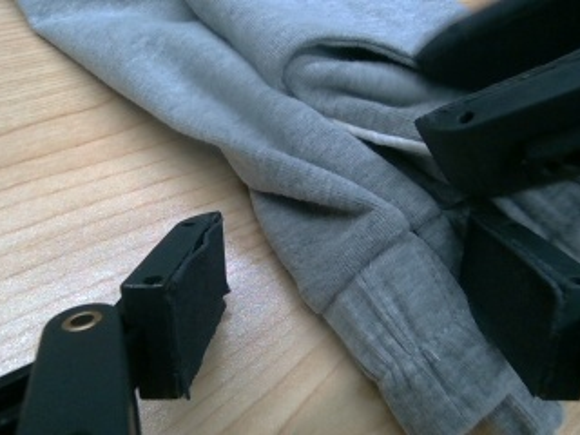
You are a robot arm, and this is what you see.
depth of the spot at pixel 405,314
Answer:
Around 8.3 cm.
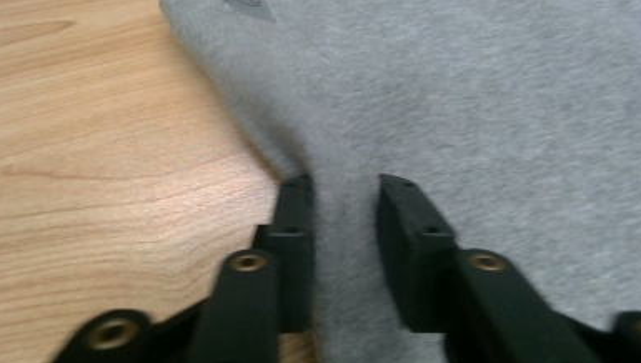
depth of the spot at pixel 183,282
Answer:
Around 10.6 cm.
